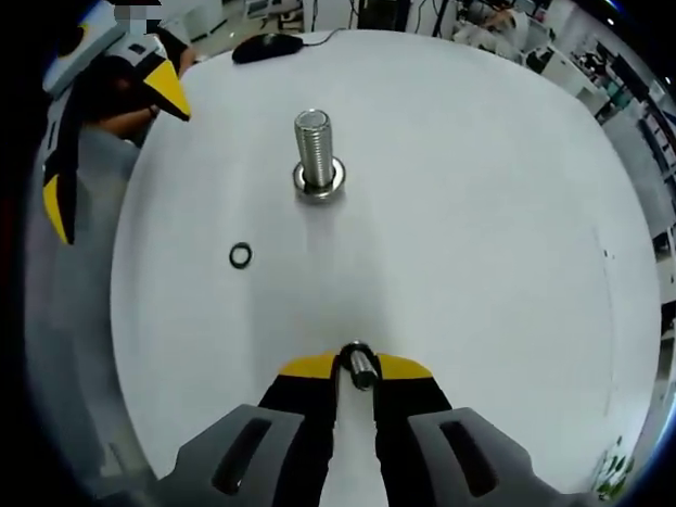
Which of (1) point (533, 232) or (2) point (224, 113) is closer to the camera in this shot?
(1) point (533, 232)

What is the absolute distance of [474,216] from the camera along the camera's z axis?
158 millimetres

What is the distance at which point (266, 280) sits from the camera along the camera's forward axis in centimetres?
14.7

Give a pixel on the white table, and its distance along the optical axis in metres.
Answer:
(479,207), 0.161 metres

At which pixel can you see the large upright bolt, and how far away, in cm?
(315,148), 11.2 cm

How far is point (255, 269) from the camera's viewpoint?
0.489 ft

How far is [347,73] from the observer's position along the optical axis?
8.51 inches

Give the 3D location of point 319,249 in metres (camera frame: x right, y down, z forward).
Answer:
(-0.012, -0.003, 0.152)

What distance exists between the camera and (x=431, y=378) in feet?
0.244

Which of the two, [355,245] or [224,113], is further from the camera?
[224,113]

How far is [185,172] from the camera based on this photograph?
178mm

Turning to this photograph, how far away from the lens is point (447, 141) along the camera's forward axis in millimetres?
181

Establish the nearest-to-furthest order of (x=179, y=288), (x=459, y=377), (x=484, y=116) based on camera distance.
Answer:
(x=459, y=377), (x=179, y=288), (x=484, y=116)

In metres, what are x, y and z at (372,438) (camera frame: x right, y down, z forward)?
(0.022, 0.122, 0.114)

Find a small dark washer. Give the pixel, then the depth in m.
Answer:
[355,351], 0.129 m

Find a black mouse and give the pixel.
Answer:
[266,47]

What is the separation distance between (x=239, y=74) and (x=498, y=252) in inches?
14.84

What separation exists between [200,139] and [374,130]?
18.0 cm

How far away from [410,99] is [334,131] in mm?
102

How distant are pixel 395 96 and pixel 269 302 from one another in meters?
0.235

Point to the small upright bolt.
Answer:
(365, 374)

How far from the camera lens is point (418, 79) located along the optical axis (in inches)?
8.44
